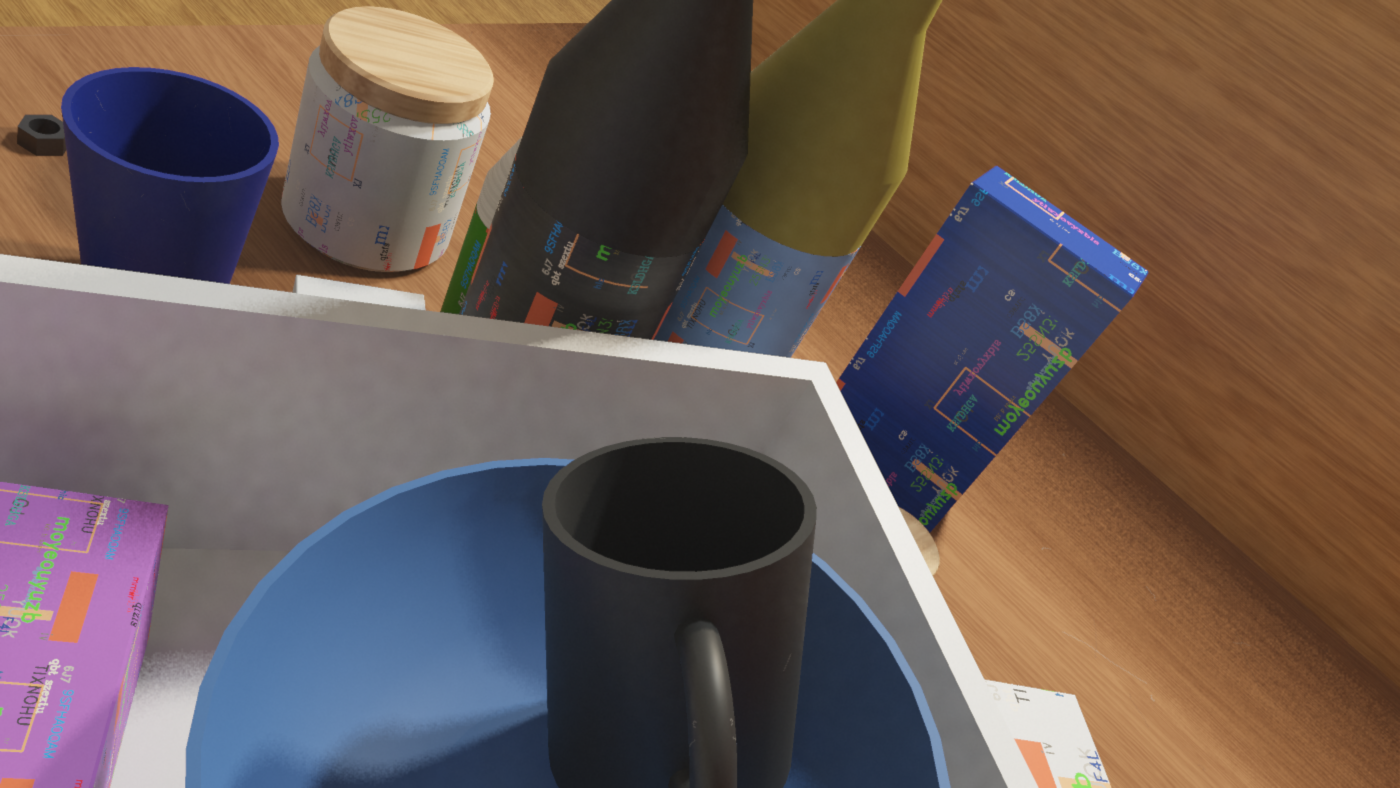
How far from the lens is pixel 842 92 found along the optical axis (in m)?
0.386

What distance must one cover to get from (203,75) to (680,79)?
38.9 cm

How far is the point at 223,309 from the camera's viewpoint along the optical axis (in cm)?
31.1

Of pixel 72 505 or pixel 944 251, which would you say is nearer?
pixel 72 505

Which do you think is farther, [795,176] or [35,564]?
[795,176]

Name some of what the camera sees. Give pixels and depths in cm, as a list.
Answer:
- nut (41,135): 49.4 cm
- cup (167,141): 44.6 cm

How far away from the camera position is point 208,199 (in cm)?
39.9

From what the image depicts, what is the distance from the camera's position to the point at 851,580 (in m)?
0.376

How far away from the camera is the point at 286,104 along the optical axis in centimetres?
61.0

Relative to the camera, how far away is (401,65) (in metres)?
0.483

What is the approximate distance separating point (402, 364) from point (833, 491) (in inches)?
6.32

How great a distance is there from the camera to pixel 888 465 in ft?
1.858

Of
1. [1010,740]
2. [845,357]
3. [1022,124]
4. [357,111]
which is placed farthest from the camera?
[1022,124]

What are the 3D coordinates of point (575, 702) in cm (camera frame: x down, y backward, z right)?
(7.6, -25.8, -3.1)

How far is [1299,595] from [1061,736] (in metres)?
0.385

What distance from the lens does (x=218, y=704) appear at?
24.1 centimetres

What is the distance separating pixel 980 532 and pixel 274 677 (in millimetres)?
419

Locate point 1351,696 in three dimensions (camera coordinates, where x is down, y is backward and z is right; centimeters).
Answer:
(17.9, -62.4, 38.6)
